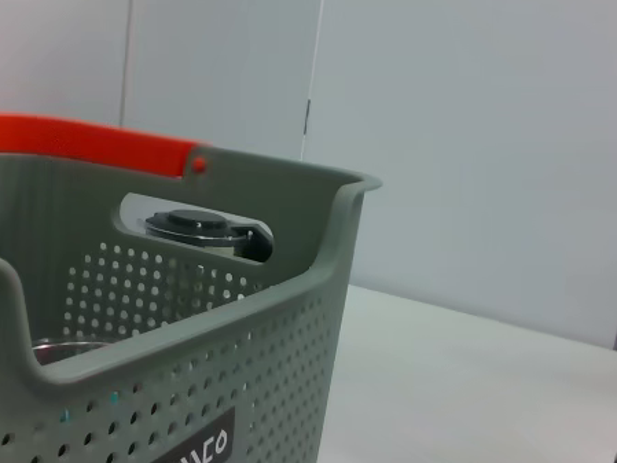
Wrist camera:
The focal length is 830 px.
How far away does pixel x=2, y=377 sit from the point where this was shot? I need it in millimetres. approx. 201 mm
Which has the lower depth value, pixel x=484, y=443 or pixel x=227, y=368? pixel x=227, y=368
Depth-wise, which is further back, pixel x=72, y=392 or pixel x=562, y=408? pixel x=562, y=408
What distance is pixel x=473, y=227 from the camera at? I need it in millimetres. approx. 937 mm
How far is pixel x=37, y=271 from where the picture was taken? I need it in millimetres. approx. 525 mm
